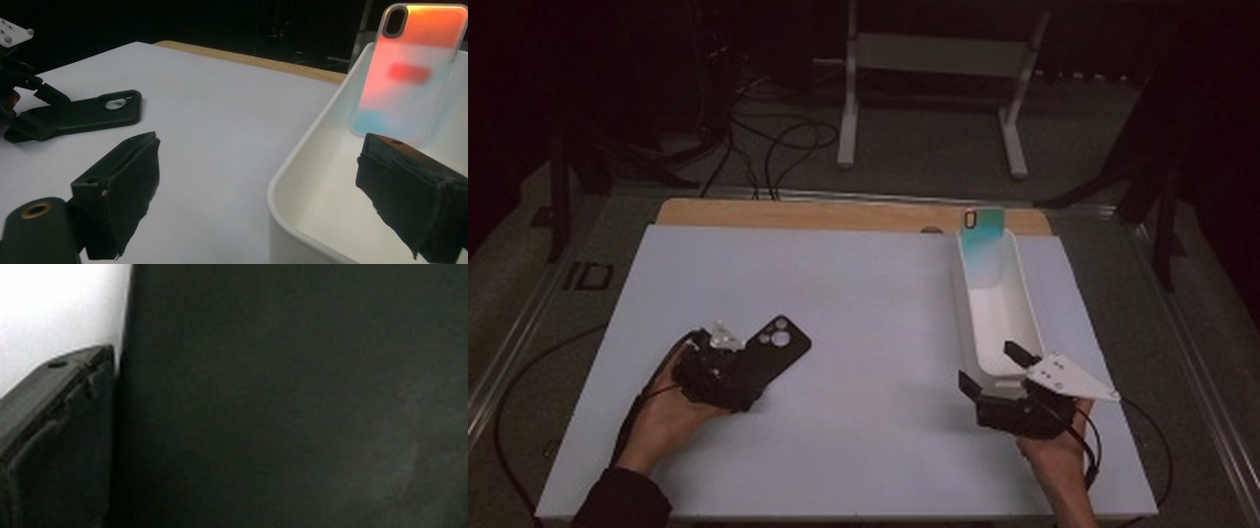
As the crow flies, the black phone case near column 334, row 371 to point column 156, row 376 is 3.0 centimetres.
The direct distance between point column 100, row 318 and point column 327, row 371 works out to 6.2 centimetres.
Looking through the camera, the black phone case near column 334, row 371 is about 8.7 centimetres away.
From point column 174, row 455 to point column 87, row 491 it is 1.4 centimetres.
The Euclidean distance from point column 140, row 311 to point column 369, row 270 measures 4.0 centimetres.
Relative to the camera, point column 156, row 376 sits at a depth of 9.4 centimetres.
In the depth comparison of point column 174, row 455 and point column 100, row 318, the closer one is point column 174, row 455.
